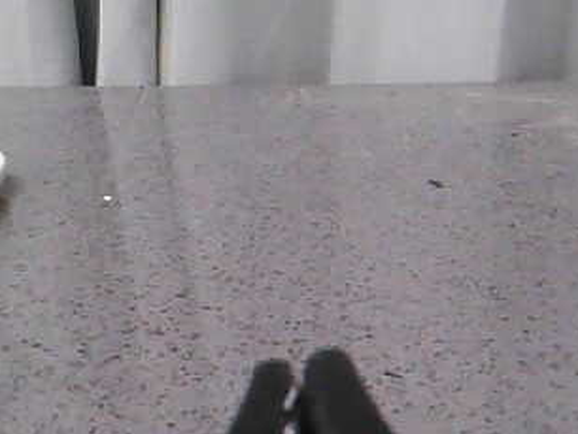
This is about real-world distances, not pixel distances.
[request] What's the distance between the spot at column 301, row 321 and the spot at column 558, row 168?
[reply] 21 cm.
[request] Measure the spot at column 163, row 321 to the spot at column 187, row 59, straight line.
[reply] 32 cm.
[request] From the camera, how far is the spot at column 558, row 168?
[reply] 48 cm.
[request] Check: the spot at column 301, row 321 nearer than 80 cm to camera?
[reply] Yes.
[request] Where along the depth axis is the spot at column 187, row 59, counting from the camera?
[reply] 62 cm.
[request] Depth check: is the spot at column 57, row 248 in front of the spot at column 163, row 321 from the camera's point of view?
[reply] No.
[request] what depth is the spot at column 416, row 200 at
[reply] 44 cm.
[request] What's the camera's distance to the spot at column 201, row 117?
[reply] 56 cm.
